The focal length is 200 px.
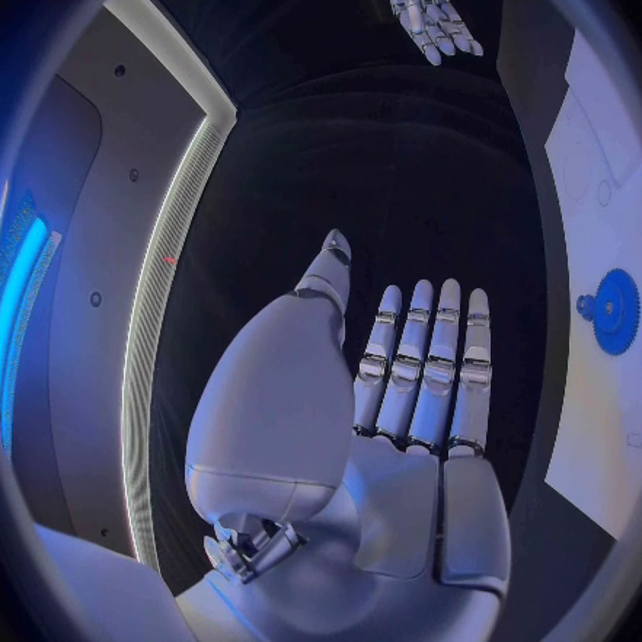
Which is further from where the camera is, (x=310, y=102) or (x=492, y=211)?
(x=310, y=102)

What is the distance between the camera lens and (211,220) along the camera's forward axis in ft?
3.360

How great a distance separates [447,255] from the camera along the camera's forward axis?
17.96 inches

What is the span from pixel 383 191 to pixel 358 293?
0.964 feet

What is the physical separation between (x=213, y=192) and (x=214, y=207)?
0.491 feet

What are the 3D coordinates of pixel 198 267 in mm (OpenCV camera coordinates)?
(-696, -241, 985)

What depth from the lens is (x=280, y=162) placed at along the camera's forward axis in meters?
0.837

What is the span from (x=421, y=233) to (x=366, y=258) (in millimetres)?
175

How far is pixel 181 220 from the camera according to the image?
3.655ft

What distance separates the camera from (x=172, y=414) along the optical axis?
0.909 meters

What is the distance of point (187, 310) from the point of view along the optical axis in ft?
3.174

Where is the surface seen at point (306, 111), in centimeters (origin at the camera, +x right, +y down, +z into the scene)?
(-9.5, -91.8, 84.6)

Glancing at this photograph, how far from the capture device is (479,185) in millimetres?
430

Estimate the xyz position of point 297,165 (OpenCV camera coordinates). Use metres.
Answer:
(-0.111, -0.556, 0.775)

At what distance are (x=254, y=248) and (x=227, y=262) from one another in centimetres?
17.2

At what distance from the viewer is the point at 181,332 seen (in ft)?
3.161

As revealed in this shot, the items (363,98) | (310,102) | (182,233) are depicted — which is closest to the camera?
(363,98)

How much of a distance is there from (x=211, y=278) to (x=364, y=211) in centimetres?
76.4

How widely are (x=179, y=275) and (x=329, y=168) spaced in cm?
106.6

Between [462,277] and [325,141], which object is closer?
[462,277]

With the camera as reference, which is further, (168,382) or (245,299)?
(168,382)

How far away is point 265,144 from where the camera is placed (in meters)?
0.939

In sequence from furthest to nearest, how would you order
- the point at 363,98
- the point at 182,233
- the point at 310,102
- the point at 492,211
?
1. the point at 182,233
2. the point at 310,102
3. the point at 363,98
4. the point at 492,211
